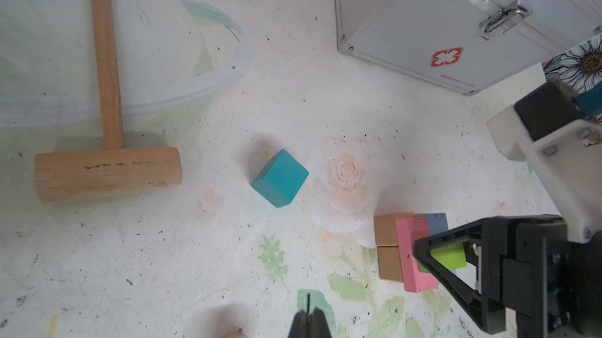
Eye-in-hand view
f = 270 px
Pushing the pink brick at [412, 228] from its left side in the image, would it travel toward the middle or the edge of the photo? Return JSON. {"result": "the edge"}
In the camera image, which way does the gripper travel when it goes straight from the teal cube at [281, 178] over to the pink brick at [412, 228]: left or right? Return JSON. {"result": "right"}
